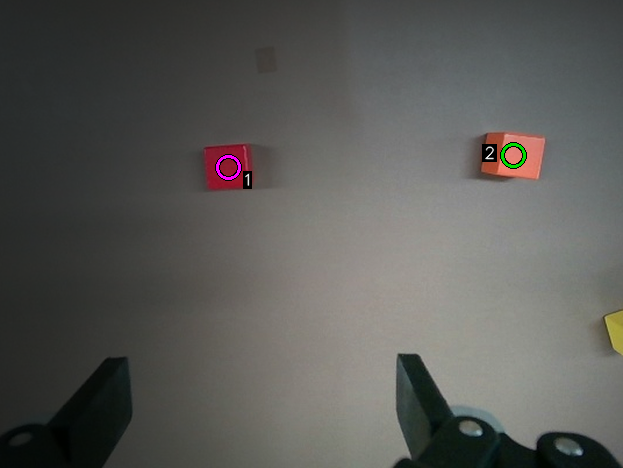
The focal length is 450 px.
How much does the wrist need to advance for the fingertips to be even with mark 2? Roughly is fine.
around 35cm

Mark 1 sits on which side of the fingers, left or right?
left

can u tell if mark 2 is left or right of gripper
right

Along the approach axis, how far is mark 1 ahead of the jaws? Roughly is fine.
around 36cm

